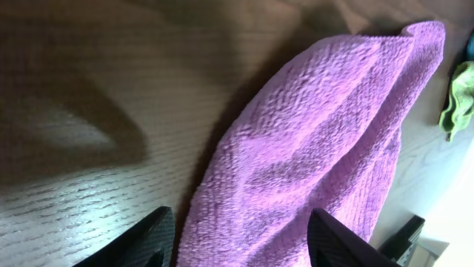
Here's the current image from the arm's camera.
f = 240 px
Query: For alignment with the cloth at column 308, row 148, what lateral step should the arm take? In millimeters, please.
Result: Right: 49 mm.
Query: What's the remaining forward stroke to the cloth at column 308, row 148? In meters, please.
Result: 0.075 m.
